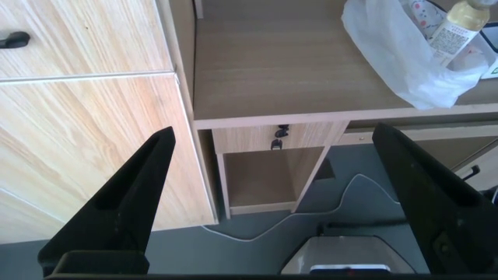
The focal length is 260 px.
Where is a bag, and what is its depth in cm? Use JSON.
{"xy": [383, 29], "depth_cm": 52.3}
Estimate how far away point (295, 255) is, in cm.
100.6
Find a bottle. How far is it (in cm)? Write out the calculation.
Location: (468, 16)
Edges: (447, 14), (473, 36)
Span in the image = √((473 - 447)² + (36 - 14)²) = 34 px
Actual span ≈ 6.1 cm
Distance = focal length × actual span / span in the image = 260 × 6.1 / 34 = 46.6 cm
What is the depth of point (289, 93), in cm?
51.8
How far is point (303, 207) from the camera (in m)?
1.124
